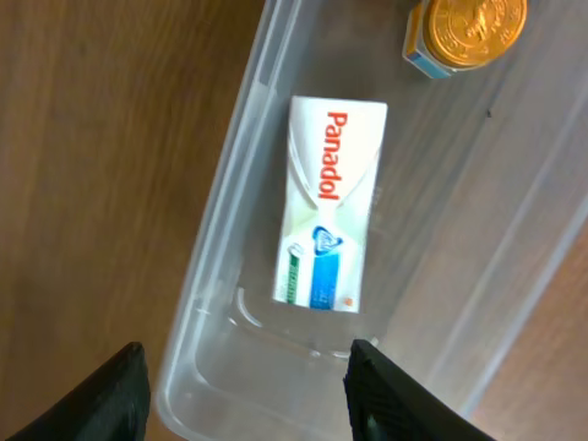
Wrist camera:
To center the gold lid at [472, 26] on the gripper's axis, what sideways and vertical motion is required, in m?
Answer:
0.096 meters right, 0.073 meters up
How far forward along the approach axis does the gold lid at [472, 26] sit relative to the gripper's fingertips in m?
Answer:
0.119 meters
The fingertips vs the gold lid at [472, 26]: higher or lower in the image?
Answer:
lower
